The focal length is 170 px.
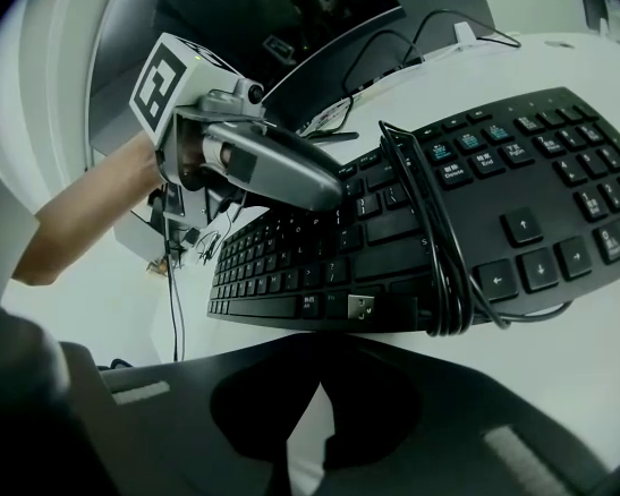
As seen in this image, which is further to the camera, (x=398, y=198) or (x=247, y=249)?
(x=247, y=249)

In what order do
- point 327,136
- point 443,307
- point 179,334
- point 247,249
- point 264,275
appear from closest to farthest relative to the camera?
point 443,307, point 264,275, point 247,249, point 327,136, point 179,334

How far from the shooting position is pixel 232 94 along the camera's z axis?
100 millimetres

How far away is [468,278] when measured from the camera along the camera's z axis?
0.196 ft

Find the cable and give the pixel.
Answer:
[444,259]

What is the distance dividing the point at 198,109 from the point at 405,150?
140 millimetres

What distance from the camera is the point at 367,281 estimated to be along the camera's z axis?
87 millimetres

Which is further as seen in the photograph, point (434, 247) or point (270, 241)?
point (270, 241)

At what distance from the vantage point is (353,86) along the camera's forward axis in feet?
0.91

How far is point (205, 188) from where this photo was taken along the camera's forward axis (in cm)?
12.9

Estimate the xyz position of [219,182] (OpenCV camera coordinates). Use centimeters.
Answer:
(-8.0, -5.7, 13.7)

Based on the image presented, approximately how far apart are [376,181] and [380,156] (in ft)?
0.08

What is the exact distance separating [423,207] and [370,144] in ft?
0.49

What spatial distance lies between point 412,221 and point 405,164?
0.124 feet

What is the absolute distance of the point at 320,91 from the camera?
11.01 inches

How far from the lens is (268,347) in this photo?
0.08m

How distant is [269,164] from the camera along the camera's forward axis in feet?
0.32

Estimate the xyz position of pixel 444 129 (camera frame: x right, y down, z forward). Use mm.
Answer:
(86, -77, 79)
